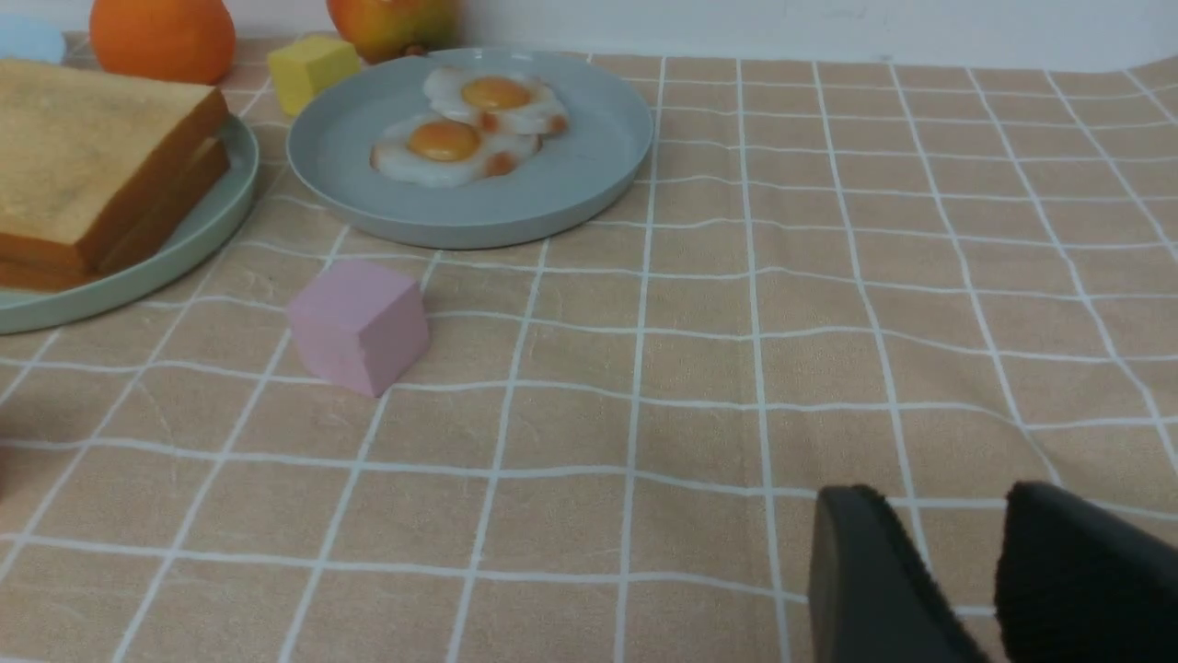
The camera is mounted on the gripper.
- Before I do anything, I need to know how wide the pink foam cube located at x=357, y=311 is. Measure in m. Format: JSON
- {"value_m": 0.053}
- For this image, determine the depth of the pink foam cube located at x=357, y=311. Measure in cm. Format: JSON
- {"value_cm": 30.1}
